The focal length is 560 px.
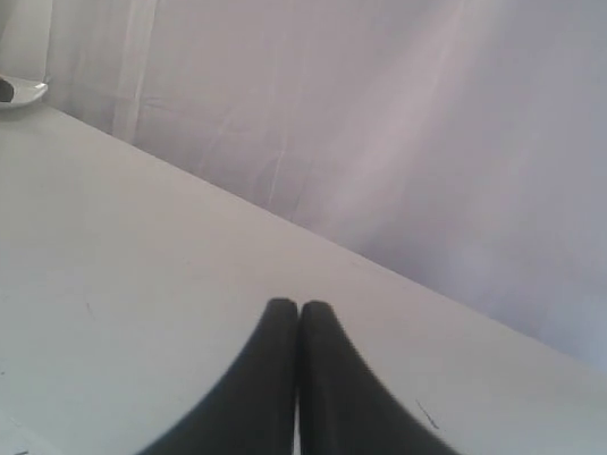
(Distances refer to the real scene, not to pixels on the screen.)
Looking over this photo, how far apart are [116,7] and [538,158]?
578 millimetres

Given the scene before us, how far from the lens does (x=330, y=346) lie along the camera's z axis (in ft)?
0.317

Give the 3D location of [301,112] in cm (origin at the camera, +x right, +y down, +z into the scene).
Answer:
(-0.3, -14.7, 70.7)

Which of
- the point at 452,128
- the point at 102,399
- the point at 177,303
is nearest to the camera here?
the point at 102,399

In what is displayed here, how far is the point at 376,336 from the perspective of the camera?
20.95 inches

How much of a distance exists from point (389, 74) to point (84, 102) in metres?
0.459

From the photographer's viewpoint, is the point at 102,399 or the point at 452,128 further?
the point at 452,128

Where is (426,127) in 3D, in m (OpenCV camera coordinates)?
(0.146, -0.119, 0.660)

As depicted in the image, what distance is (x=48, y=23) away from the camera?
2.611 feet

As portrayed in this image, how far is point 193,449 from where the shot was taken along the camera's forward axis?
0.066 meters

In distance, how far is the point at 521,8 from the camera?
1.927 ft

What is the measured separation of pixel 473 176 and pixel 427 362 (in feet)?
0.808

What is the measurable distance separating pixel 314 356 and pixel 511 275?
0.634 meters

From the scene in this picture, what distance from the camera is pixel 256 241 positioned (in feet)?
2.124

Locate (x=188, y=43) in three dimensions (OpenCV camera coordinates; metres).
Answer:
(-0.152, -0.245, 0.730)

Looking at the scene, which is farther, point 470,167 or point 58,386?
point 470,167

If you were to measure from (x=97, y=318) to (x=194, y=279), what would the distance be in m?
0.110

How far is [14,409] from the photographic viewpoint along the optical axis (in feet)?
1.136

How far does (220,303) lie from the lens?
0.509m

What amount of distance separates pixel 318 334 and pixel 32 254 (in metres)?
0.470

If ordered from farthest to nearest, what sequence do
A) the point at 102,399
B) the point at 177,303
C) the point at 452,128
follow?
the point at 452,128 → the point at 177,303 → the point at 102,399

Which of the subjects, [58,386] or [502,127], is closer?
[58,386]

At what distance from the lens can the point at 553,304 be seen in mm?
671
